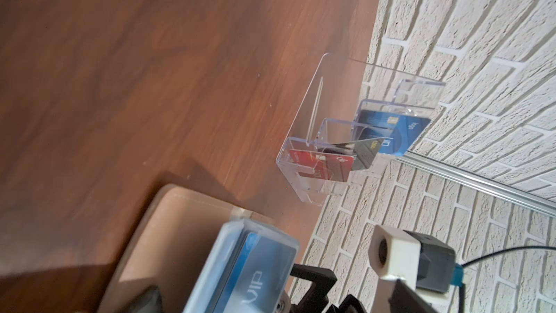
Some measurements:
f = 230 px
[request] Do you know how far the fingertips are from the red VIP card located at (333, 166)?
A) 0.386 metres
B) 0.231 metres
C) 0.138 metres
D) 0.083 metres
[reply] C) 0.138 metres
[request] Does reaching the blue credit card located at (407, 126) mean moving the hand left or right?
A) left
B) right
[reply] B) right
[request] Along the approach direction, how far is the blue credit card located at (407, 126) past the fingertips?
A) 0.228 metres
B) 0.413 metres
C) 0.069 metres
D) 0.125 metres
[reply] D) 0.125 metres
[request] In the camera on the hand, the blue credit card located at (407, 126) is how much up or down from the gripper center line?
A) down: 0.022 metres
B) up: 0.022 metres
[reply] B) up: 0.022 metres
